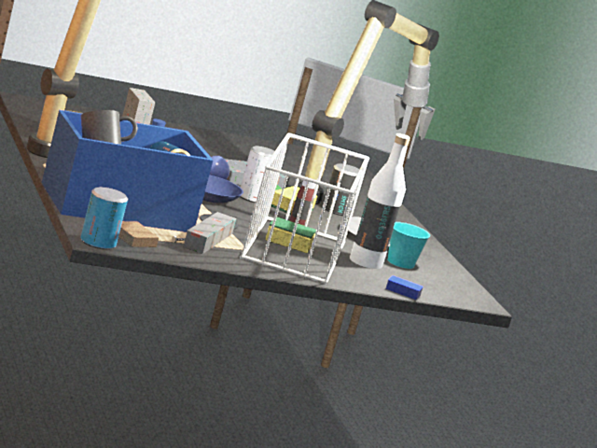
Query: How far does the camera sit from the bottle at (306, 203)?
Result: ~4.21 m
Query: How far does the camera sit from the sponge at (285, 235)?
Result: ~4.03 m
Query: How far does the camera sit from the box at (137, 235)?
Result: ~3.76 m
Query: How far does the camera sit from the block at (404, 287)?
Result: ~3.93 m
